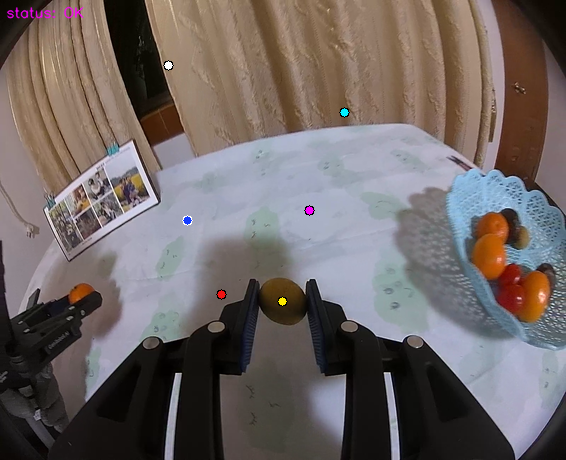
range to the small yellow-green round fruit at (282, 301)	11 cm
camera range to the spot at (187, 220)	30 cm
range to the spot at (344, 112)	57 cm
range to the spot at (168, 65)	40 cm
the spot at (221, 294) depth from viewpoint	20 cm
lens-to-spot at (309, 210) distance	26 cm
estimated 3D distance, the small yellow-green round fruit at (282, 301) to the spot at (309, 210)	17 cm
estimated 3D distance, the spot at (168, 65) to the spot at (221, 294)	61 cm
